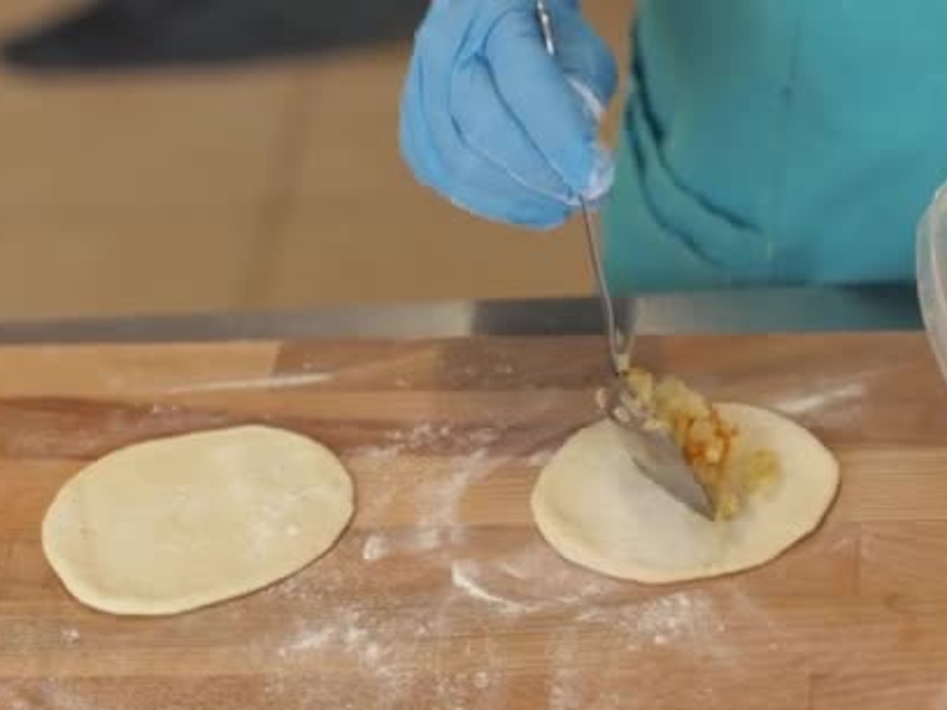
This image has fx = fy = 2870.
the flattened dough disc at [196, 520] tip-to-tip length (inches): 4.8
